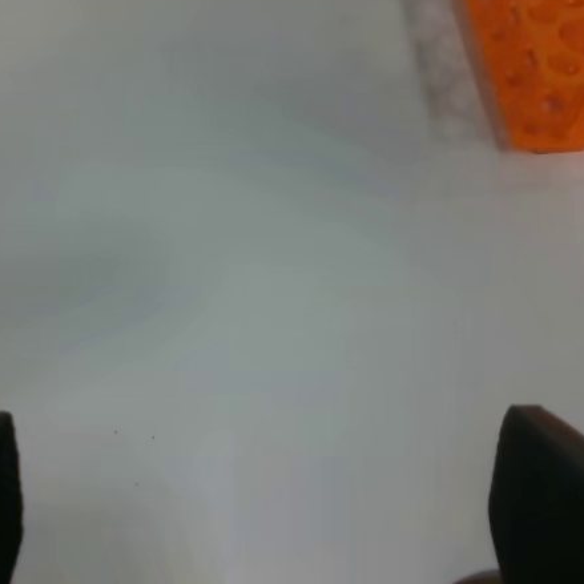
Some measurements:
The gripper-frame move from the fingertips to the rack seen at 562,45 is 16.4 centimeters right, 1.8 centimeters up and 32.4 centimeters forward.
